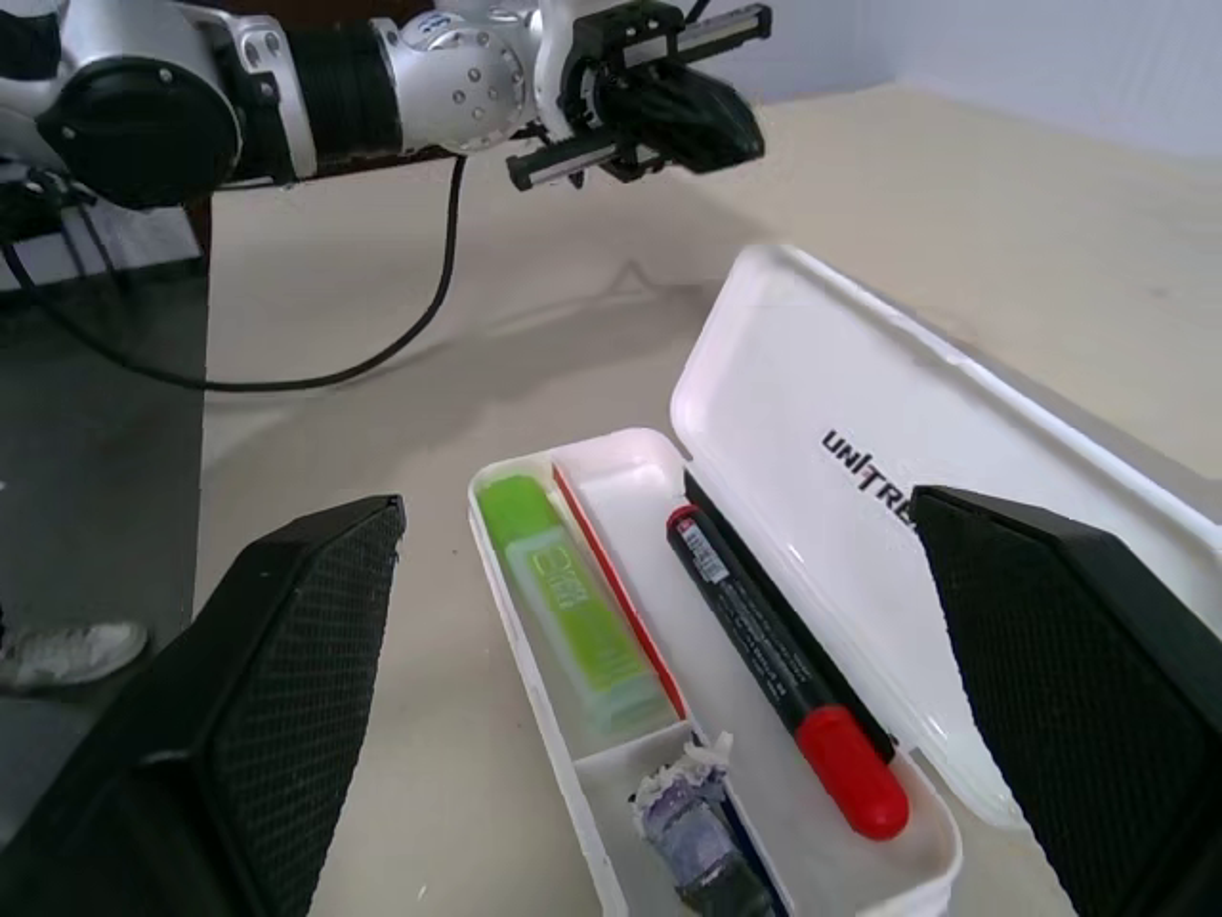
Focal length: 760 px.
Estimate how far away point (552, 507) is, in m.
0.289
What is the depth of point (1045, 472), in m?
0.188
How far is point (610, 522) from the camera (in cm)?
30.1
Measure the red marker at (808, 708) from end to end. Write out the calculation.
True size ≈ 12.5 cm
Edges: (674, 512), (894, 833)
Apparent size = √((894 - 674)² + (833 - 512)²) = 389 px
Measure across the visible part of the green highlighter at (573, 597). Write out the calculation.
True size ≈ 2.5 cm
Edges: (538, 618), (601, 582)
Apparent size = √((601 - 538)² + (618 - 582)²) = 73 px
